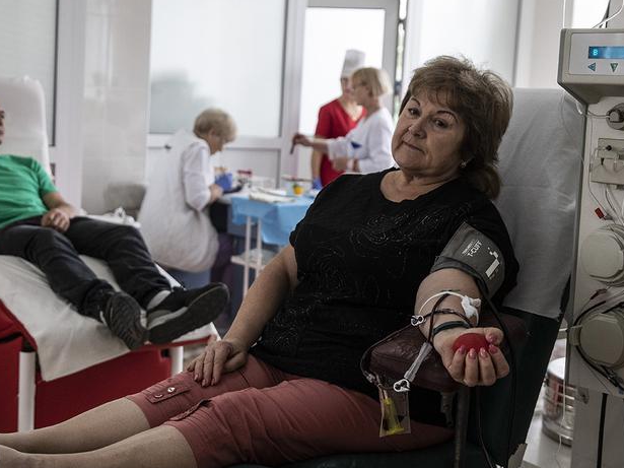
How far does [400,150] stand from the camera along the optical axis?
6.34 feet

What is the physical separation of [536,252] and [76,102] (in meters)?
2.59

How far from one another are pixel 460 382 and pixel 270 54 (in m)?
4.25

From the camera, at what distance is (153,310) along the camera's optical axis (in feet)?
9.28

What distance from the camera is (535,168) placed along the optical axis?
2.02 meters

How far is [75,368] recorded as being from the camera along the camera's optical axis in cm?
266

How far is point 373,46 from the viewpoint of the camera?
6650 mm

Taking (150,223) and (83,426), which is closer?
(83,426)

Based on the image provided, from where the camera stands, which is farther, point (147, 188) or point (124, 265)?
point (147, 188)

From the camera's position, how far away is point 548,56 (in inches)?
274

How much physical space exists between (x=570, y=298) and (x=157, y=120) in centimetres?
348

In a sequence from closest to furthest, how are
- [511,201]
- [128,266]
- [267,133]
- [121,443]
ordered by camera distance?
[121,443] < [511,201] < [128,266] < [267,133]

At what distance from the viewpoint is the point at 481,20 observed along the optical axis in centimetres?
674

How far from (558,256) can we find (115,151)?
2.90 metres

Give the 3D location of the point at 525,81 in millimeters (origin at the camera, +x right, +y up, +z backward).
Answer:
(1550, 1107, -7121)

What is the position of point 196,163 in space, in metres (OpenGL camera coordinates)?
(-0.52, 0.31, -4.41)

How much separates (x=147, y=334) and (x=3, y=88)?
126 centimetres

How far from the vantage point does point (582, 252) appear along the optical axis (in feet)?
6.36

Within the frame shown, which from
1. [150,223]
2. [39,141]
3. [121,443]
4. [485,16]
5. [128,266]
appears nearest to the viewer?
[121,443]

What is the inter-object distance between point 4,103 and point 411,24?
3400 mm

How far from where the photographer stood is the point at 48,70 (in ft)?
13.2

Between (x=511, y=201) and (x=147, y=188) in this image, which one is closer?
(x=511, y=201)

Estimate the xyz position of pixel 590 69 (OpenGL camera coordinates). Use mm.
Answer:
(518, 306, -1824)
